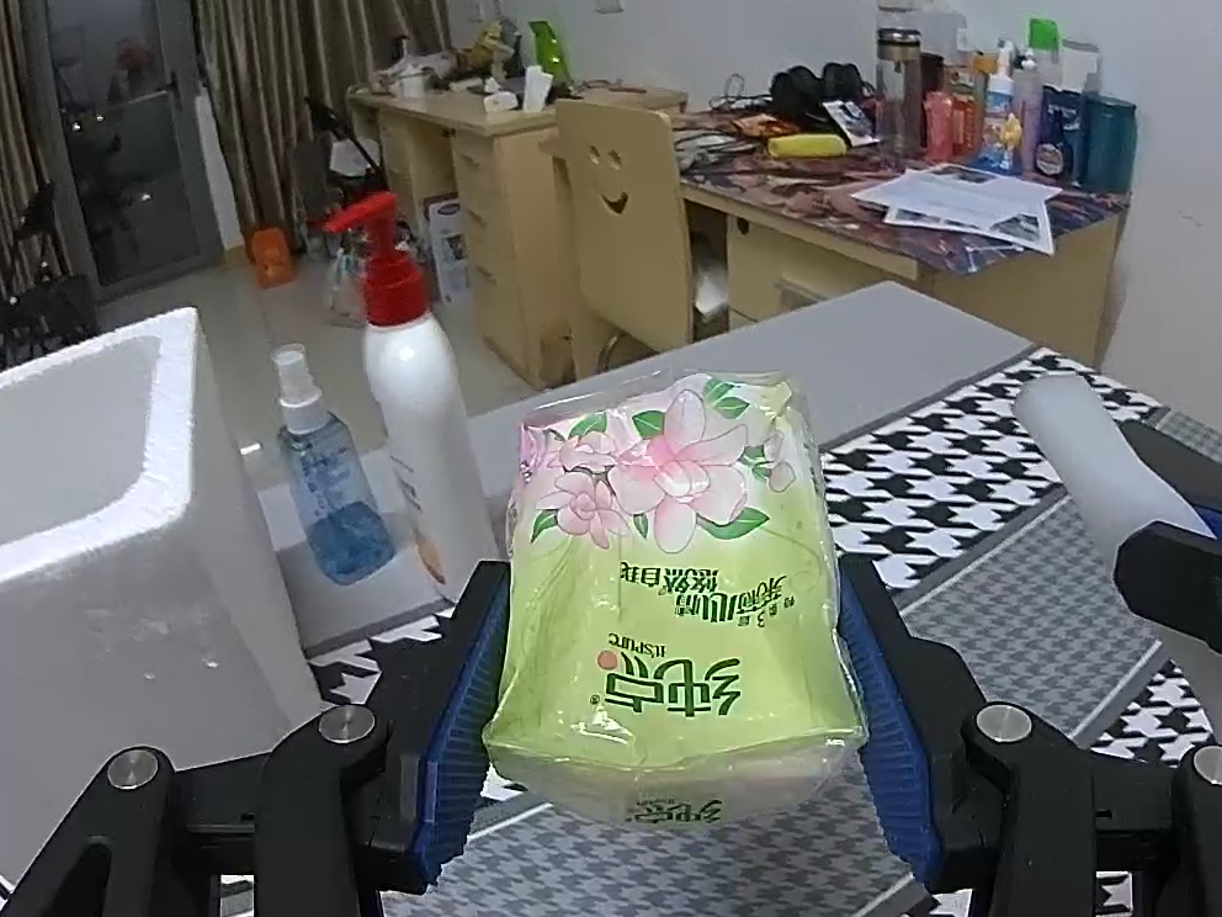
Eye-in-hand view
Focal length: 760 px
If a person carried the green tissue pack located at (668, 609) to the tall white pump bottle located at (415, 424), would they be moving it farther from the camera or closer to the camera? farther
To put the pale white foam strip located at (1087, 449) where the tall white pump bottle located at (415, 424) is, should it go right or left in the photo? left
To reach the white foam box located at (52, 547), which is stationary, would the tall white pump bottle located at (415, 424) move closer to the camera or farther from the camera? closer
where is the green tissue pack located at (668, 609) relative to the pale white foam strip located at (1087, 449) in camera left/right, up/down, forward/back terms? 3.3 in left, 0.8 in down, 1.0 in back
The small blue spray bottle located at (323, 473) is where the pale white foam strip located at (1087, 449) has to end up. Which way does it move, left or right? left
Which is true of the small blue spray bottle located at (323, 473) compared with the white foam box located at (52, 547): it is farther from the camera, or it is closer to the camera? farther
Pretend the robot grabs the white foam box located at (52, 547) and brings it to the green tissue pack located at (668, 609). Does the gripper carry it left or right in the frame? right
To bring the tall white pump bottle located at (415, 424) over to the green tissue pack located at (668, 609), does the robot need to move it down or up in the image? down
